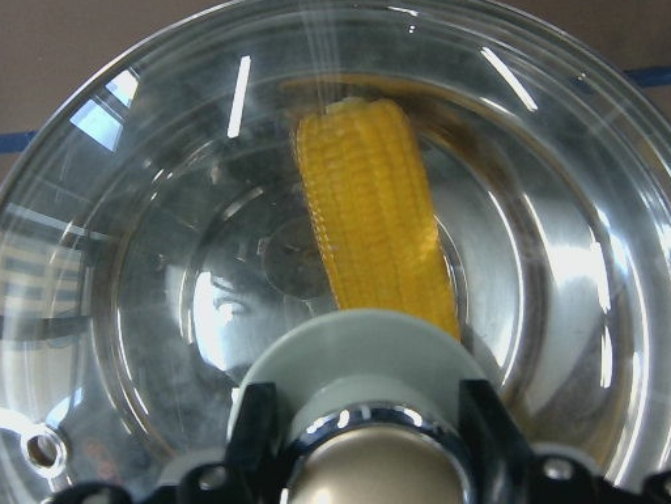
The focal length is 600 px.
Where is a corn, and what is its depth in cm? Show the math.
Pixel: (360, 162)
Edge pixels: (316, 237), (433, 210)
Span in the image = √((433 - 316)² + (237 - 210)²) = 120 px
Actual span ≈ 4.7 cm
Distance = focal length · actual span / span in the image = 600 · 4.7 / 120 = 23.5 cm
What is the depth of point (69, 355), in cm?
20.5
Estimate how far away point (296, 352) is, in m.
0.15
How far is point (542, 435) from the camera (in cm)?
24.7
